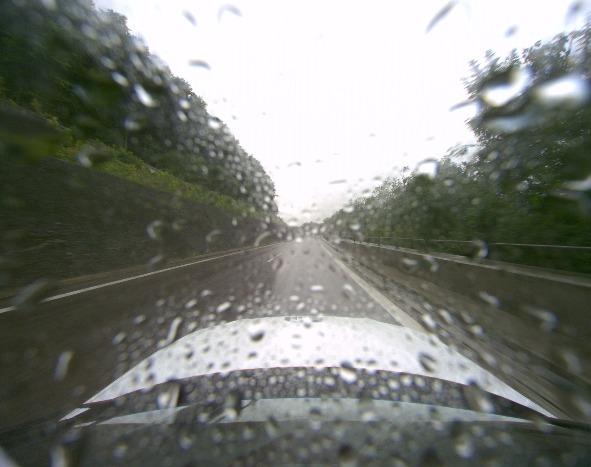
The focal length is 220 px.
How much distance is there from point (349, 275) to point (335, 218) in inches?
2636

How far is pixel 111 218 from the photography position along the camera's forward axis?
971 cm

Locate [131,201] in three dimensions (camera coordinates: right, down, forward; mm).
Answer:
(-8574, -1552, 11266)

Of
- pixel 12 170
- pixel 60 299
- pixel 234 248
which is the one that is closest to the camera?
pixel 60 299

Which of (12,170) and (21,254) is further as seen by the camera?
(12,170)

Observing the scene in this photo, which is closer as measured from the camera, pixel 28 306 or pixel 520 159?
pixel 28 306

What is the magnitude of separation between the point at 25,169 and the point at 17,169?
0.67 ft

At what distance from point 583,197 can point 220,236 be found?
21950 millimetres

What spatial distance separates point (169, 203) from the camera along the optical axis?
14.6m

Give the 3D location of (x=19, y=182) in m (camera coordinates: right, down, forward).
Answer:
(-8.64, -1.52, 6.82)

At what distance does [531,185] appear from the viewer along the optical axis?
808 cm

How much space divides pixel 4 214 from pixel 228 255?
12138mm

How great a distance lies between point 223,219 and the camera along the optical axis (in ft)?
76.6

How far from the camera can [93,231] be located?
871 centimetres

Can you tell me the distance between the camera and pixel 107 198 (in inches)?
390

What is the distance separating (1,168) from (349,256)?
14.5 metres

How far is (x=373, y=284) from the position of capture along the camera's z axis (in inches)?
264

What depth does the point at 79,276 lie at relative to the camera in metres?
7.52

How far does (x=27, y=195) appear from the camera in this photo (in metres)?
6.97

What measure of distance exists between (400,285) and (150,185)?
16420 mm

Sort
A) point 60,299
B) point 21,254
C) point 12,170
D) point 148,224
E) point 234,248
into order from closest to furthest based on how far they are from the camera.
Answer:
point 60,299
point 21,254
point 12,170
point 148,224
point 234,248

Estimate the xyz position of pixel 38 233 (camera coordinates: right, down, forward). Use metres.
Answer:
(-8.11, 0.04, 6.87)

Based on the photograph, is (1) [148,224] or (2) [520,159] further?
(1) [148,224]
